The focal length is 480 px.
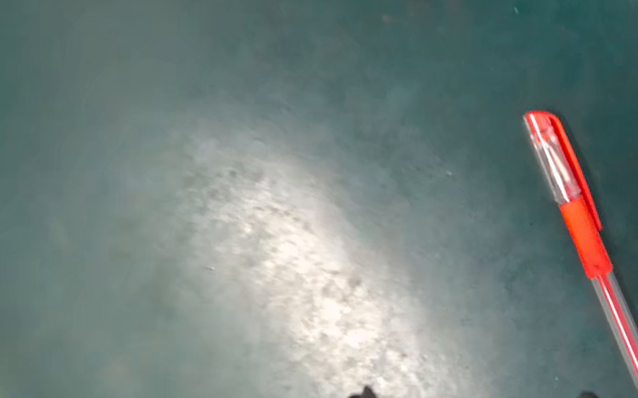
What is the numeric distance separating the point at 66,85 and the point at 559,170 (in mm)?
230

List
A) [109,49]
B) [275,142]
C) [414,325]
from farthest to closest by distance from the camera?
1. [109,49]
2. [275,142]
3. [414,325]

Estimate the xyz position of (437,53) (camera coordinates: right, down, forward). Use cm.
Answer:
(5.0, -5.8, 19.5)

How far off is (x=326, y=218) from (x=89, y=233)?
112mm

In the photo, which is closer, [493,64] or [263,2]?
[493,64]

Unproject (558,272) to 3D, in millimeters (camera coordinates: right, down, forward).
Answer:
(95, 28, 177)

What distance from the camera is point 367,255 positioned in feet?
0.681

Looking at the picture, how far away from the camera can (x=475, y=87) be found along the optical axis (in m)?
0.188

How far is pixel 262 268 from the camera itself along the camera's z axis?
0.226 meters

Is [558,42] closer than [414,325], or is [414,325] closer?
[558,42]

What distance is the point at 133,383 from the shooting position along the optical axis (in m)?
0.250

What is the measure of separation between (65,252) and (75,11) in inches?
4.14

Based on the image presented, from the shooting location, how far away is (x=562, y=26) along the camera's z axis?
174mm

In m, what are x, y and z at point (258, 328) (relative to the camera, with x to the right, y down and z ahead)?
(-0.022, 0.051, 0.227)

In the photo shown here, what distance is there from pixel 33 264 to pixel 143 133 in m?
0.076

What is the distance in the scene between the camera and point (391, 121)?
0.203m

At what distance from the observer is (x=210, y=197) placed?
0.235m

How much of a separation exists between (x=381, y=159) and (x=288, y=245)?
54mm

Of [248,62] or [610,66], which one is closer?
[610,66]

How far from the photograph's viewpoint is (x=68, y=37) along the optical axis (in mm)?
263

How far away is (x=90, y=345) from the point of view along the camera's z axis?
0.258m

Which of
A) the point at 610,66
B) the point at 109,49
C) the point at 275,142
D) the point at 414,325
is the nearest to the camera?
the point at 610,66

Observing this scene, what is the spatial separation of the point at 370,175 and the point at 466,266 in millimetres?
54
